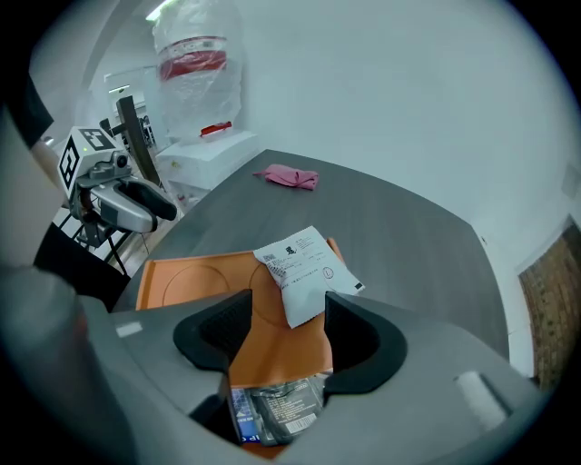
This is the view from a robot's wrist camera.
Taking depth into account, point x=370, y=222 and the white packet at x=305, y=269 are twenty-six centimetres apart.
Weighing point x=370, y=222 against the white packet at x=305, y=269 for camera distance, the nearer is the white packet at x=305, y=269.
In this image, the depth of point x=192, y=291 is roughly twelve centimetres.
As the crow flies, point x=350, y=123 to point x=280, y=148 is thirty centimetres.
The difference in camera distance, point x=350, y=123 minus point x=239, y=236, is thirteen centimetres.
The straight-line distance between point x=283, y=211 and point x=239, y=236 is eleven centimetres.
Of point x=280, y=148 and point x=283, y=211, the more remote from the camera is point x=280, y=148.
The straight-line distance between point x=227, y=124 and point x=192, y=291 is forty-five centimetres.
